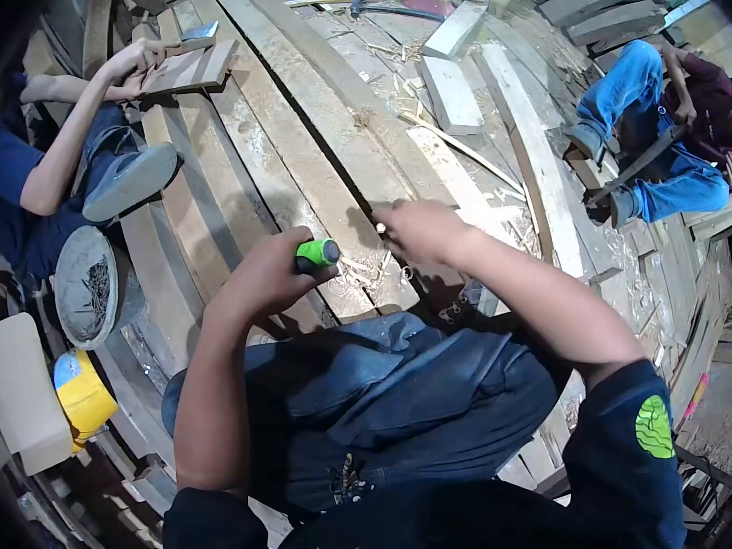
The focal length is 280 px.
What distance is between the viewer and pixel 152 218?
0.517 meters

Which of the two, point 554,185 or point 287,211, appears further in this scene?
point 554,185

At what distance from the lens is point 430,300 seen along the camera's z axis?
1.695ft

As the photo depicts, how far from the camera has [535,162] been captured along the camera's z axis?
598 mm

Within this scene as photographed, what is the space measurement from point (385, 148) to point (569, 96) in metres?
0.837

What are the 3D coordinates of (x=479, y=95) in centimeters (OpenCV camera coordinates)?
(31.8, -51.9, 64.5)

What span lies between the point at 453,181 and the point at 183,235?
61.4cm

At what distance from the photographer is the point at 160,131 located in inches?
19.16

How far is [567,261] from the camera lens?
0.591m

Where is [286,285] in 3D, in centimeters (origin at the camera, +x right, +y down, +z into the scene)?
(-8.0, 1.1, 27.5)

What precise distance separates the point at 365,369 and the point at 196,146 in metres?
0.574

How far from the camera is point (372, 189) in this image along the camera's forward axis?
1.672ft

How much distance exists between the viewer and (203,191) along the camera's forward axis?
550mm

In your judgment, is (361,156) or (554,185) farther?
(554,185)

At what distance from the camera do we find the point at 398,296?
517mm

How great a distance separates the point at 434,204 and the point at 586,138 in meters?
0.566

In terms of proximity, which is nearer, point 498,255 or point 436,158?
point 498,255

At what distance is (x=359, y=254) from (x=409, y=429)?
1.019 ft

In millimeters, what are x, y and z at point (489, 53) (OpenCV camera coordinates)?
(367, -686, 601)

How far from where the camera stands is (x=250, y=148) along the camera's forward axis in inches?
19.71

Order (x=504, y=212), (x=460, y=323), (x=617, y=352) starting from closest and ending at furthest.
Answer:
(x=617, y=352)
(x=460, y=323)
(x=504, y=212)

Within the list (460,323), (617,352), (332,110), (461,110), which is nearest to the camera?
(617,352)

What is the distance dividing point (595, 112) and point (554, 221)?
1.321ft
